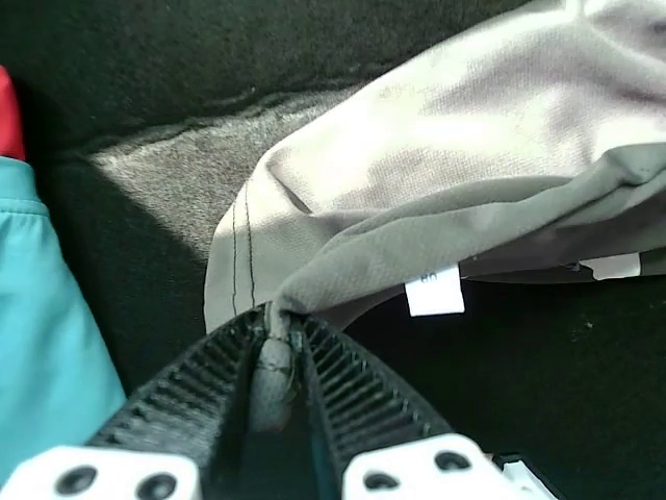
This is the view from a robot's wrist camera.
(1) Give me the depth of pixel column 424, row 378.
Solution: 242 millimetres
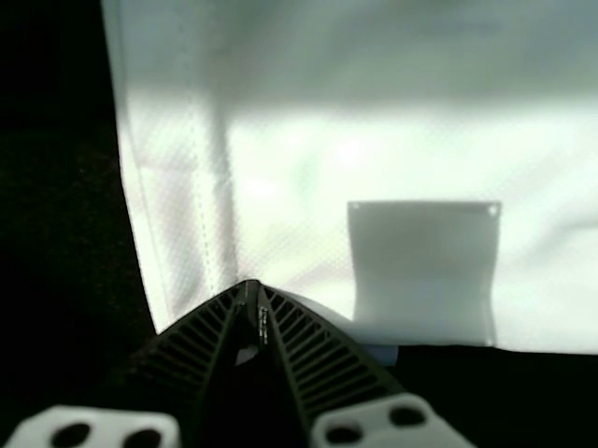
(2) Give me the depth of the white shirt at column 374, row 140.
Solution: 115 millimetres
